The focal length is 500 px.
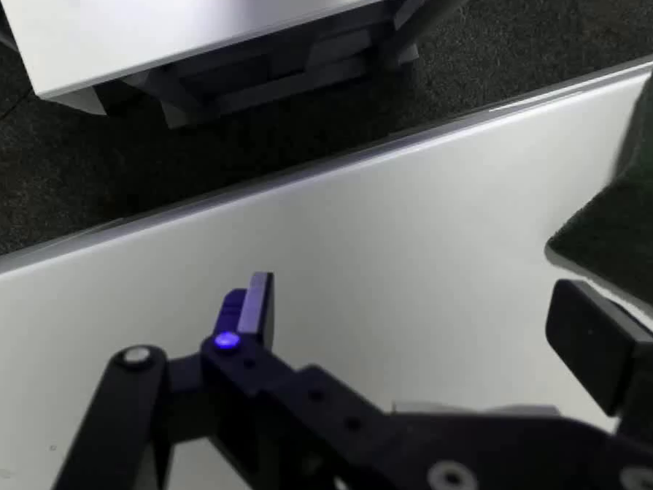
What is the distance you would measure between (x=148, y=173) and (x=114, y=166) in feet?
0.27

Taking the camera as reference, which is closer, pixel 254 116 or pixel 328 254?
pixel 328 254

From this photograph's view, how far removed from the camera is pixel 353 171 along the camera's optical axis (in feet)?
1.13

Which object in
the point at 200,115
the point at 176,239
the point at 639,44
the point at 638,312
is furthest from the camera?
the point at 639,44

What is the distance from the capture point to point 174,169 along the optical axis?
119.0 centimetres

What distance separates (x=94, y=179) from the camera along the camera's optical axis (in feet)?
3.85

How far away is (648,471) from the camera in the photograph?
7.3 cm

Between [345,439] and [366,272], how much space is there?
0.907 feet

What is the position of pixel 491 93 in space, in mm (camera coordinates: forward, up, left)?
(1242, 367, -398)

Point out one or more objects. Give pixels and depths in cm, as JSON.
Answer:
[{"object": "counter", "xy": [390, 254], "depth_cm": 35.6}]

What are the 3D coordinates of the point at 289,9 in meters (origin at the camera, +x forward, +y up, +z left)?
(0.492, 0.232, 0.037)

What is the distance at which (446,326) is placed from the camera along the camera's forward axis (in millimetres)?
370

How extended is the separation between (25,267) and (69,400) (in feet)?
0.33

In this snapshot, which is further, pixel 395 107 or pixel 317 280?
pixel 395 107

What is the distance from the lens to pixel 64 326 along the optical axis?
34.0 cm

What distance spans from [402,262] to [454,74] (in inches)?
39.31

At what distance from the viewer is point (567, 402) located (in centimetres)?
39.1

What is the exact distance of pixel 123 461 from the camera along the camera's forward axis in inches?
3.12
